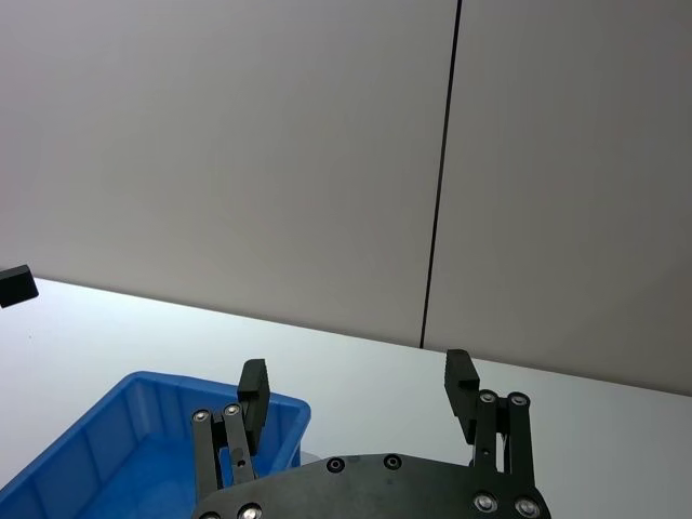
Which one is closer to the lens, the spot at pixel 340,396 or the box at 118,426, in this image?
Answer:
The box at 118,426
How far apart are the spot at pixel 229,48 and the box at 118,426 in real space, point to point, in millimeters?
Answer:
Approximately 427 mm
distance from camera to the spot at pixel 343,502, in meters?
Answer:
Approximately 0.096 m
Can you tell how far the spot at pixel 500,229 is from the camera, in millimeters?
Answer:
Approximately 496 mm
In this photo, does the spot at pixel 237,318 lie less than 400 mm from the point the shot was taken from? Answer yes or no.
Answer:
No
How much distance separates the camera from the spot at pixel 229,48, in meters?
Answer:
Approximately 0.505 m
